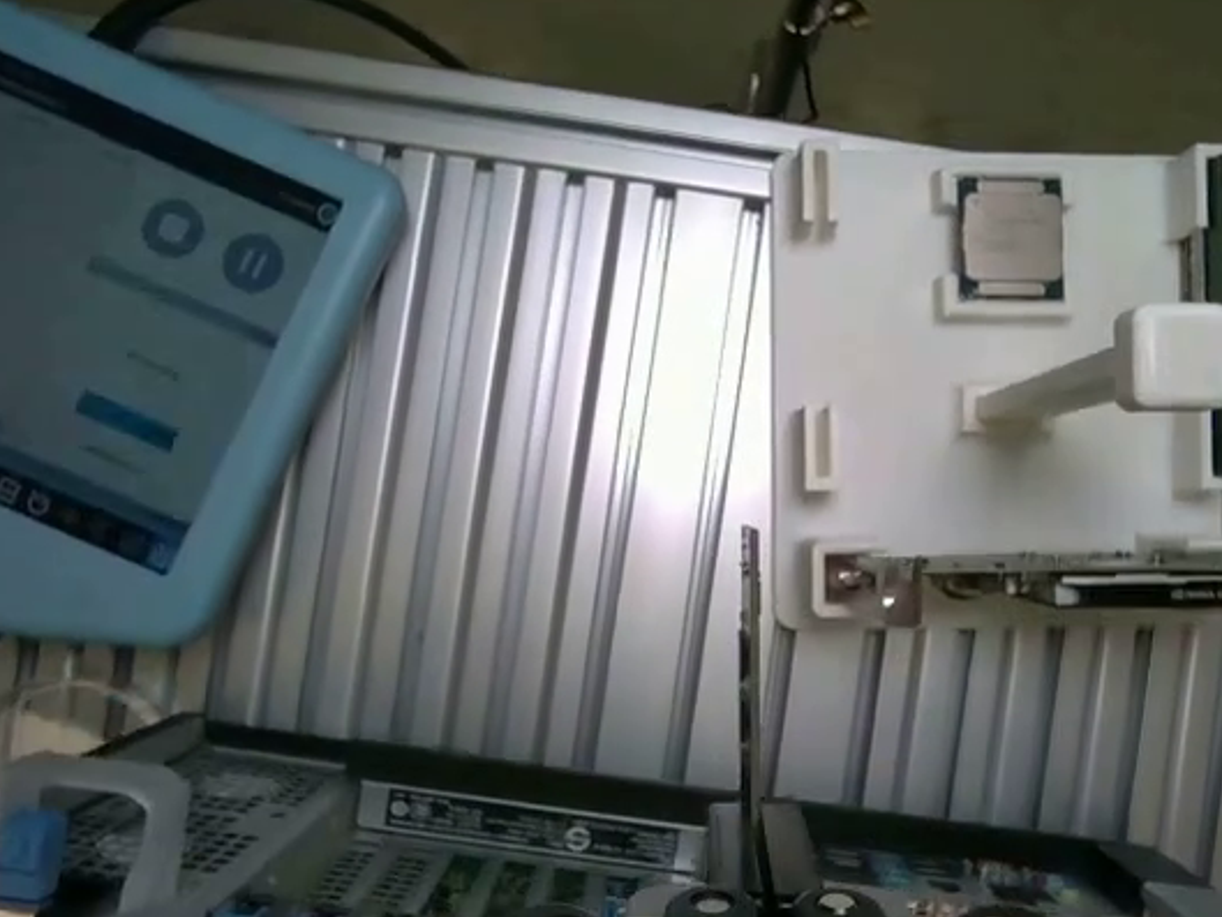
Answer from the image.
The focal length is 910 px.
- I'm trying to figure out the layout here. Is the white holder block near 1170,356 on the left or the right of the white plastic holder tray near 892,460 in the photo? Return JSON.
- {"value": "right"}
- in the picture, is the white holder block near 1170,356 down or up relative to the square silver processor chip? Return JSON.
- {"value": "down"}
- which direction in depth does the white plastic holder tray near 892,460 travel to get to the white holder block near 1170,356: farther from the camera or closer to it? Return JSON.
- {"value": "closer"}
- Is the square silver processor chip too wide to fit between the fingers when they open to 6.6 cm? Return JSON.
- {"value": false}
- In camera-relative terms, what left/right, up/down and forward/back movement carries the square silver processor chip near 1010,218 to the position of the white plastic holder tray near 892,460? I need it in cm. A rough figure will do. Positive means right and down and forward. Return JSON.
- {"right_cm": -5, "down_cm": 10, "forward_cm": 1}
